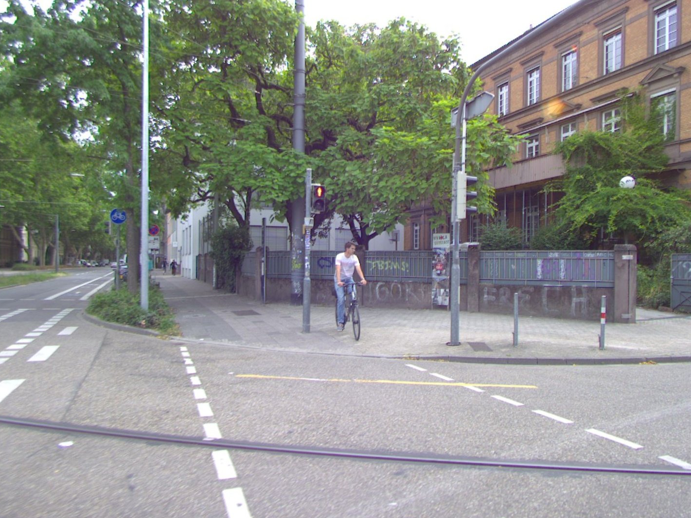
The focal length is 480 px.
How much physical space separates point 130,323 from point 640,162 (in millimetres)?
22678

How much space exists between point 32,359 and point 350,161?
9734 mm

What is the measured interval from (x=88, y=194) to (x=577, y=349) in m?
13.2

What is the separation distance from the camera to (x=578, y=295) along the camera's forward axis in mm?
12822

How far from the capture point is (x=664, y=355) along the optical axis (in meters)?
8.56

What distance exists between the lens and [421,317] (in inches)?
490

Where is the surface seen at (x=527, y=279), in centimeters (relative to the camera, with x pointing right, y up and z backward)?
(503, -55, -1341)

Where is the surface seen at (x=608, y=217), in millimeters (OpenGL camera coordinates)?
(10619, 1625, -19769)

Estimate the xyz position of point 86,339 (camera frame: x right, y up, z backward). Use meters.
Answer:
(-5.20, -1.57, -9.59)

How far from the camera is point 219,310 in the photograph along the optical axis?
14.6 m

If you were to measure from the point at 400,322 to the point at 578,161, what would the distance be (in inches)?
618

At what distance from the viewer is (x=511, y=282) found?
1360cm

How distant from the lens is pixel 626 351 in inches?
348

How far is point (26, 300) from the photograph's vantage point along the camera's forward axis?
1911cm

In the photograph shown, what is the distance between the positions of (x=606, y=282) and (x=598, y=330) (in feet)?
6.84

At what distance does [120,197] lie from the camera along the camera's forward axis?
47.2ft

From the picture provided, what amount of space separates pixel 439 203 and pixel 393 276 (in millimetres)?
3116

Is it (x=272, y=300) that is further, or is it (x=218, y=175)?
(x=272, y=300)

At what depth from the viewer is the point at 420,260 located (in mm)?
14660

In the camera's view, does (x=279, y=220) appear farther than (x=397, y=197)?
Yes

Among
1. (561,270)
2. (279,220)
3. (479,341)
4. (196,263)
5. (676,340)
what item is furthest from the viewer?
(196,263)

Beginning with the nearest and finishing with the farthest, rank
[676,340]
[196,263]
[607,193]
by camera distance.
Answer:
1. [676,340]
2. [607,193]
3. [196,263]

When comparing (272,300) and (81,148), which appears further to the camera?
(81,148)
